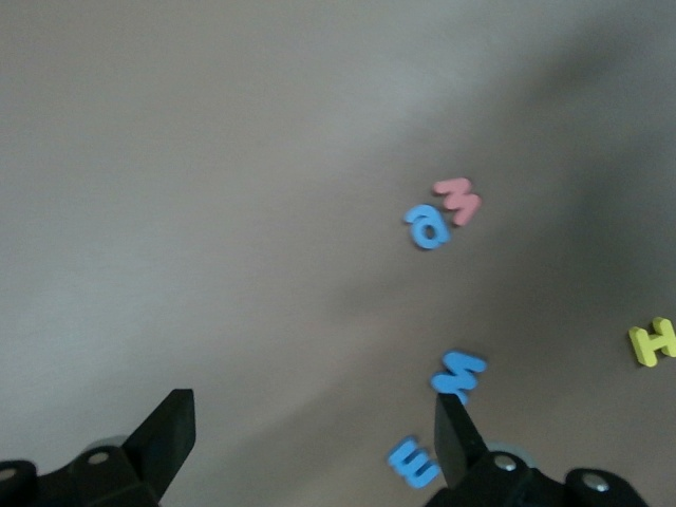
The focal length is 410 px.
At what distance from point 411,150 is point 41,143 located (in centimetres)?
26.7

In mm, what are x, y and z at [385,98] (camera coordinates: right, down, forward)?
(32, -118, 301)

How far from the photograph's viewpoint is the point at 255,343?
0.31 metres

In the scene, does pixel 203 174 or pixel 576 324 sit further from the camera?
pixel 576 324

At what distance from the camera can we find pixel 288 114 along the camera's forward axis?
0.30 metres

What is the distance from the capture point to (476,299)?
31.4 centimetres

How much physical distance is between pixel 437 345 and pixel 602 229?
6.18 inches

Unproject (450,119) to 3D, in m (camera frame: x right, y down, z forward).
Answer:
(0.082, -0.103, 0.305)

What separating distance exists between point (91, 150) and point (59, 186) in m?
0.04

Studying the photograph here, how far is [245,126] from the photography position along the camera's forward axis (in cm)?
29.7

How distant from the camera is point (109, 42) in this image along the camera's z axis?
289 millimetres

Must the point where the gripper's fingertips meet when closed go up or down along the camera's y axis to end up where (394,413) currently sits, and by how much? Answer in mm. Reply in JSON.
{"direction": "down", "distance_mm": 58}

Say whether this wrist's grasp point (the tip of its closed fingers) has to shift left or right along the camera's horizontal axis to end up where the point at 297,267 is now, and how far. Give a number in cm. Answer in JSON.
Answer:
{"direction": "left", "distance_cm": 2.2}

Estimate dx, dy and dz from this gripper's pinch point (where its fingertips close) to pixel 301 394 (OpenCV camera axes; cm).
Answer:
(-2.0, 4.2, 14.8)

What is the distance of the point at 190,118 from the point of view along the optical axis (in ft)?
0.97

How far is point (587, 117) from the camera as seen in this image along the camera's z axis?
1.017 feet

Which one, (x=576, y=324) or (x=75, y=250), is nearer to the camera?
(x=75, y=250)

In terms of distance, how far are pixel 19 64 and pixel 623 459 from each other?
546mm

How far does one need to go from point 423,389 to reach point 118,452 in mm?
247

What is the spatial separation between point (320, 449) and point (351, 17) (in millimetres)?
325

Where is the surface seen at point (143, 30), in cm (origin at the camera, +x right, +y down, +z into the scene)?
(-14.2, -16.3, 29.0)

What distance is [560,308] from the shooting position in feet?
1.04

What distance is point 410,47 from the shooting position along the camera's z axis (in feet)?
0.98

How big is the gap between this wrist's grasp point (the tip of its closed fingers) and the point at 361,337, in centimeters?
14.9
